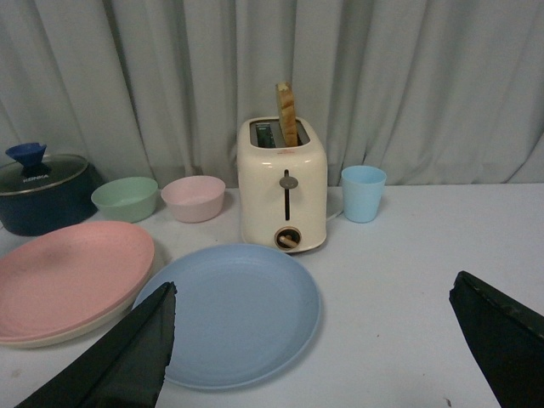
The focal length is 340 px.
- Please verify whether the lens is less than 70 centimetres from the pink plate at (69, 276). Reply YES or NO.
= YES
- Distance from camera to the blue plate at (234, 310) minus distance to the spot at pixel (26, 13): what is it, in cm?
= -10.3
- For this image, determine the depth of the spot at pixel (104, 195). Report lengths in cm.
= 64.3
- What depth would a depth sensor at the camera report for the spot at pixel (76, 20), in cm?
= 52.4
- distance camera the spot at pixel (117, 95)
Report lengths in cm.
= 59.7
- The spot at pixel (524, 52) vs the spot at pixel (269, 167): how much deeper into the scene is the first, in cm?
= 10.9
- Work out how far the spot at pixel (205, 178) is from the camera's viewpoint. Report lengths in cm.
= 67.2
